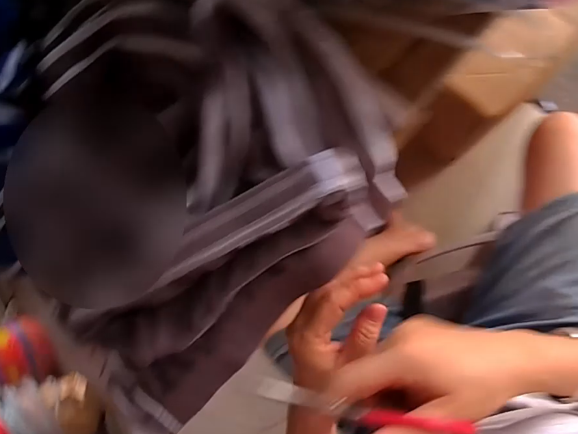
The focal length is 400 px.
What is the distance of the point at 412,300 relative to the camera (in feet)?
1.829

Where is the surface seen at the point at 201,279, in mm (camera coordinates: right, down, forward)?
(-61, 41, 267)

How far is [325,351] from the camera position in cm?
28.0

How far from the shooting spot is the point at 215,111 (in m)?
0.245

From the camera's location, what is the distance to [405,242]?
2.741ft

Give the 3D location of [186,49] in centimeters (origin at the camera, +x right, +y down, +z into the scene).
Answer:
(-7.6, -11.5, 25.5)

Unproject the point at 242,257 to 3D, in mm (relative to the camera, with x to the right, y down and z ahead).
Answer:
(-31, 25, 257)

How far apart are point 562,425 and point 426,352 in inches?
4.55

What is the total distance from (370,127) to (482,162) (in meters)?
0.796

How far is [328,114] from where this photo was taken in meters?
0.252

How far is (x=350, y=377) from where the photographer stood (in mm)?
210

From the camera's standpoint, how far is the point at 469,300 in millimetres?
475

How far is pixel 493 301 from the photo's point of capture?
437 millimetres

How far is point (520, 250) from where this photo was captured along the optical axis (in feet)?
1.401
